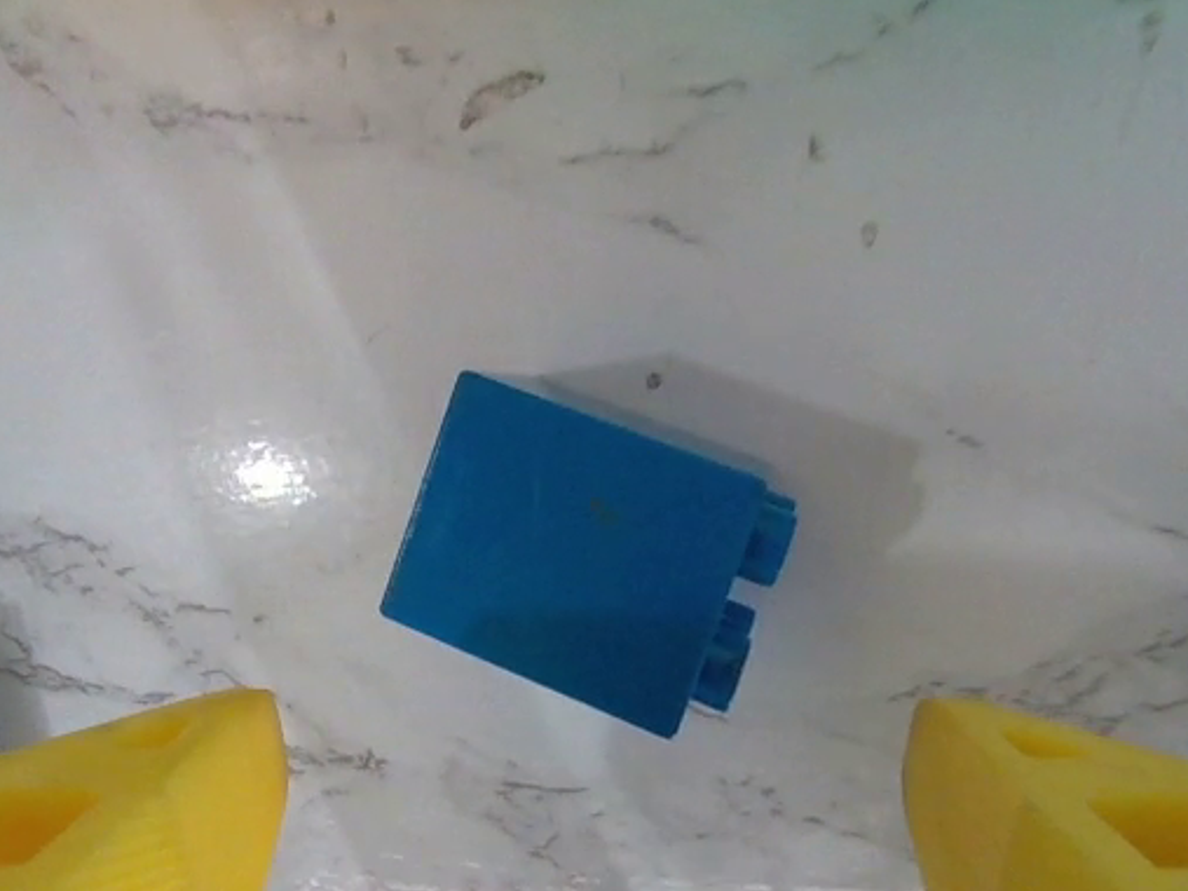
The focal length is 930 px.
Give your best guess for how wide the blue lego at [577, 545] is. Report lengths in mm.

44 mm

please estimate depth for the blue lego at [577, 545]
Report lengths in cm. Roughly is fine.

11 cm

